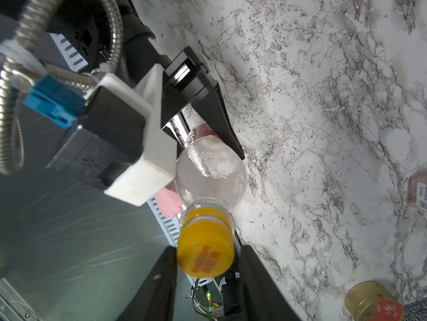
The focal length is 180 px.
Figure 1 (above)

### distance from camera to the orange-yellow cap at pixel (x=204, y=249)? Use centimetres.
8.0 cm

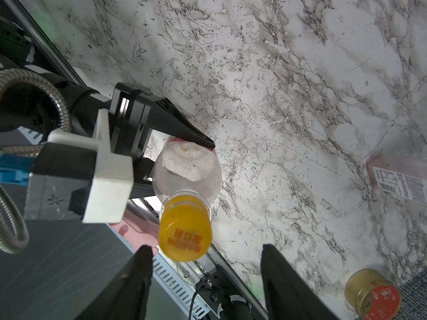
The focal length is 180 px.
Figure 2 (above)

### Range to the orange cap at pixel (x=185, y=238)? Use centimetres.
9.3 cm

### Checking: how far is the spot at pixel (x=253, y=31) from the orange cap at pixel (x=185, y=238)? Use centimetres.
33.2 cm

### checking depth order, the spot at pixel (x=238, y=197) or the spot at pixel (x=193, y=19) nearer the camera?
The spot at pixel (x=193, y=19)

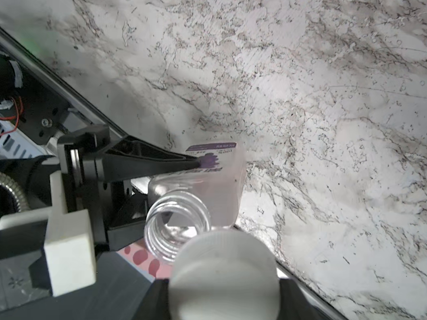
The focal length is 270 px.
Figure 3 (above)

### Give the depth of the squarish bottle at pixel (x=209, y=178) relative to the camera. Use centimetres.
20.7 cm

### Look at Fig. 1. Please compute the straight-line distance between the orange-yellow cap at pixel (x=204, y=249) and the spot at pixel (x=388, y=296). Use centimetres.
53.4 cm

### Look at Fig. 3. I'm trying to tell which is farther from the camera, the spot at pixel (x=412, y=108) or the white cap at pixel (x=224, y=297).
The spot at pixel (x=412, y=108)

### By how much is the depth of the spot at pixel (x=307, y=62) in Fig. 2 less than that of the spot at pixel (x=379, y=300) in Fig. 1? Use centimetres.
5.9 cm

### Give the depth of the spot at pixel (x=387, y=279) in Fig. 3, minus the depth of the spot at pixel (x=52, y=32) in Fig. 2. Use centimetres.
7.1 cm

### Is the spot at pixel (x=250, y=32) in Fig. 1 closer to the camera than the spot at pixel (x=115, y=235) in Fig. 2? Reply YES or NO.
YES

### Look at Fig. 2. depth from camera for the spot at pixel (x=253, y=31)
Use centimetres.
30.3 cm

